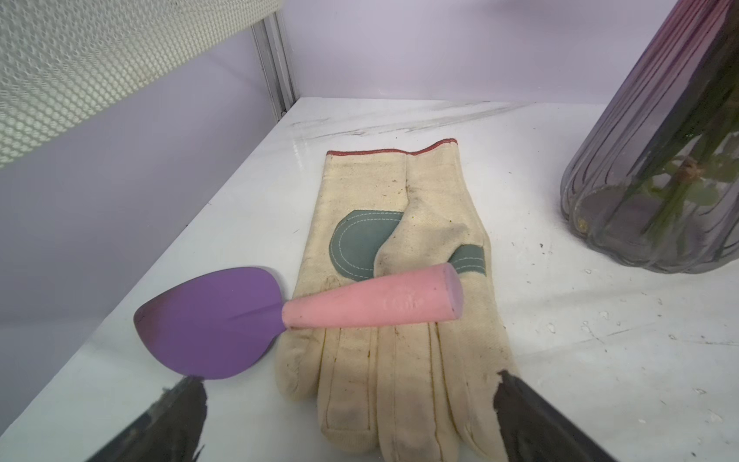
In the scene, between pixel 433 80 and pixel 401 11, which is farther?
pixel 433 80

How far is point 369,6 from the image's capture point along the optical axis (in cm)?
36.5

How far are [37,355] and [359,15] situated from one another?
44.6cm

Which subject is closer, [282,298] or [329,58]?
[282,298]

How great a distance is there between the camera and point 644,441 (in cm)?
14.2

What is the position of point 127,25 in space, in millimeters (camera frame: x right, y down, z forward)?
(-98, -78, 112)

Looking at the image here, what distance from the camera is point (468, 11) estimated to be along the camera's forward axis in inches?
13.55

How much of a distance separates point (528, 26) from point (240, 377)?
16.85 inches

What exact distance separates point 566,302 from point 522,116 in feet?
0.757

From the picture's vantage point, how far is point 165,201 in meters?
0.286

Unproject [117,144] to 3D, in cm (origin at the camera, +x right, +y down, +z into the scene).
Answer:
(-21.6, -7.0, 24.0)

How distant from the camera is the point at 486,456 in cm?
13.0

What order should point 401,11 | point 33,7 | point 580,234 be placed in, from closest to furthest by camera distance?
point 33,7, point 580,234, point 401,11

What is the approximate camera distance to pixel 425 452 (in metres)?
0.131

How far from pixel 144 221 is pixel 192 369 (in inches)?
6.62

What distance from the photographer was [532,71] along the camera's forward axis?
1.201 feet

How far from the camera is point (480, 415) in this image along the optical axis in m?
0.137

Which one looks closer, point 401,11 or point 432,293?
point 432,293

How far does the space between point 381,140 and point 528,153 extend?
0.491ft

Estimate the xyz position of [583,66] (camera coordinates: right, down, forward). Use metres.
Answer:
(0.247, -0.179, 0.350)

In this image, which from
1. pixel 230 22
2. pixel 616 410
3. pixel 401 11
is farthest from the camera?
pixel 401 11

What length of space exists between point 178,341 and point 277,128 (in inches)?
10.80

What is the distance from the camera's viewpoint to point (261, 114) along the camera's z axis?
415 mm
